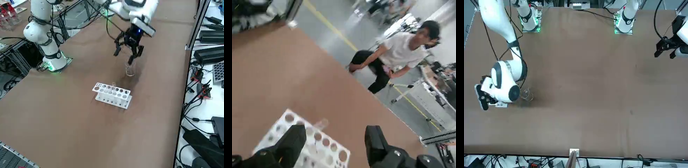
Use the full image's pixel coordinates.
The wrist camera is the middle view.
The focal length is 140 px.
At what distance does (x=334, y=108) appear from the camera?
0.576 meters

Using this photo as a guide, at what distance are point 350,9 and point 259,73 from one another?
13.443ft

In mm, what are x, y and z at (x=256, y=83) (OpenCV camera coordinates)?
(-277, -6, 419)

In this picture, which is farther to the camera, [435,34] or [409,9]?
[409,9]

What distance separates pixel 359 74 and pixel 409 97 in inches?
69.62

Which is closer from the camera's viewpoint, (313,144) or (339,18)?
(313,144)

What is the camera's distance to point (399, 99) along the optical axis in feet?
9.411

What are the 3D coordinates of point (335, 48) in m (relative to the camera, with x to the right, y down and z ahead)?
(-0.167, -0.633, 2.338)

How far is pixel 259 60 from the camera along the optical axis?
0.467 metres

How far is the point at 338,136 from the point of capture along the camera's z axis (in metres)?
0.515

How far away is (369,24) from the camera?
4291 mm

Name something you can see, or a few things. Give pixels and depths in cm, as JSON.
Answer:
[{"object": "person", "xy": [393, 57], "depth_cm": 153.9}]

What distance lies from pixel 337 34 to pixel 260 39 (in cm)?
226.1

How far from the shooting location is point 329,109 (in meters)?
0.553

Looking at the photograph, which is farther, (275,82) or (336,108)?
(336,108)

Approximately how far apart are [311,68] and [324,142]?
343 mm

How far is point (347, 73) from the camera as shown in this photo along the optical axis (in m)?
0.766

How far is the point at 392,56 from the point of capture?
1.537m
